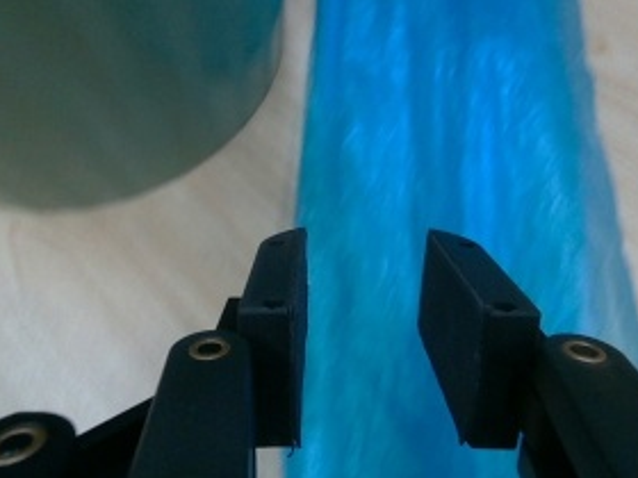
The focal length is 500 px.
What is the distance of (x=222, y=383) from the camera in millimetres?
65

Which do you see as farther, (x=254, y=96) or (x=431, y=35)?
(x=431, y=35)

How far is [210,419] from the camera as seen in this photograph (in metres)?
0.058

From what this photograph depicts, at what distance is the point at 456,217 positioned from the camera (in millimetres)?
178

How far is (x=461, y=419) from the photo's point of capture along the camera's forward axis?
0.271 ft

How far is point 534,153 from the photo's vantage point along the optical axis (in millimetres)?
188

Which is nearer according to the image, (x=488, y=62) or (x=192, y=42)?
(x=192, y=42)

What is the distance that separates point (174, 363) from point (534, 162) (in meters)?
0.162

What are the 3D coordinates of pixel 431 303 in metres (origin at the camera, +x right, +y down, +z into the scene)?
(0.023, 0.013, 0.100)

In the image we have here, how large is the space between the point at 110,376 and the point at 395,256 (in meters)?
0.102

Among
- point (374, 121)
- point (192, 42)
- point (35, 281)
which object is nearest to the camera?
point (192, 42)

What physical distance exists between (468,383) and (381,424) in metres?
0.079

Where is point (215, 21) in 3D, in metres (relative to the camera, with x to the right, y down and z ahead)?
(-0.029, -0.061, 0.139)

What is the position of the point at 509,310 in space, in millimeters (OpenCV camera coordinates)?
(29, 11, 76)

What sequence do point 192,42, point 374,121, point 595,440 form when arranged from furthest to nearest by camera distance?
1. point 374,121
2. point 192,42
3. point 595,440

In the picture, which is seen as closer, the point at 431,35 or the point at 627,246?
the point at 627,246

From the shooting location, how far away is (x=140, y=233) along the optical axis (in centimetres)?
17.5

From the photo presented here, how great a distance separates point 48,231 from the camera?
0.175 meters

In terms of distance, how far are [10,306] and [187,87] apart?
9.6cm

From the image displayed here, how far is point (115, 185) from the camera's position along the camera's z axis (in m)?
0.167

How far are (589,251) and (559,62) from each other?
0.272 ft

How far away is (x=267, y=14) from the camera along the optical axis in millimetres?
170

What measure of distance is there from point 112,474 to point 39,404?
0.358 feet
